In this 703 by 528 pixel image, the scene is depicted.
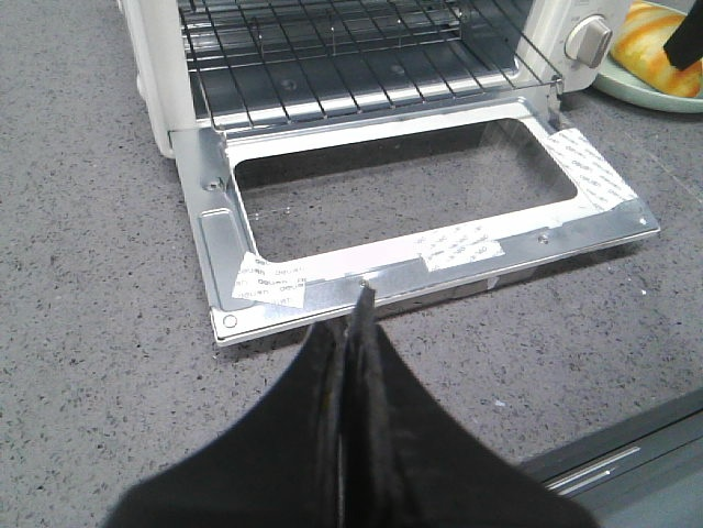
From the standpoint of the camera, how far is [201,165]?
34.4 cm

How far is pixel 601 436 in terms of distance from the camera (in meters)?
0.295

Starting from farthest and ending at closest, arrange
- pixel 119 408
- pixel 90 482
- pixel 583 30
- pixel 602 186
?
pixel 583 30
pixel 602 186
pixel 119 408
pixel 90 482

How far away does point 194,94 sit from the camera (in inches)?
15.06

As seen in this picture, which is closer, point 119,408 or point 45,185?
point 119,408

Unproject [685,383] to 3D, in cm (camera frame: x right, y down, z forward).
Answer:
(19.3, 8.3, 31.5)

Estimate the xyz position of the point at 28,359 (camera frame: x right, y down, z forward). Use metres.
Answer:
(-0.174, 0.064, 0.291)

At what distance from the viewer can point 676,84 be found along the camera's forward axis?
50.2 centimetres

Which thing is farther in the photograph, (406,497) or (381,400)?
(381,400)

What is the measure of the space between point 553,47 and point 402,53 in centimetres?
12.5

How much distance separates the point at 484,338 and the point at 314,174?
0.571ft

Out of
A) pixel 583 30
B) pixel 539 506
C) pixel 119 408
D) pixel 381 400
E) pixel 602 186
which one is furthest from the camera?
pixel 583 30

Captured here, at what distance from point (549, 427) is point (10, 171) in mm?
388

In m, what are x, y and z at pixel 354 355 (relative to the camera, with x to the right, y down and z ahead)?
(0.000, 0.024, 0.111)

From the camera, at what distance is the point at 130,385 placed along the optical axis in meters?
0.286

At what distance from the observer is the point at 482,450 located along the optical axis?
0.235ft

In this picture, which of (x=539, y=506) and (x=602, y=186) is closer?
(x=539, y=506)

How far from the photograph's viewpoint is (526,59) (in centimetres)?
42.8

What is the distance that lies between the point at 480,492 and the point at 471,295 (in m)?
0.290

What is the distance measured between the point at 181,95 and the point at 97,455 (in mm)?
211

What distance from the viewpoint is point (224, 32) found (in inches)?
17.87

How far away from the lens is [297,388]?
0.089 m

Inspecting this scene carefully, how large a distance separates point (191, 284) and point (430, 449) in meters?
0.283
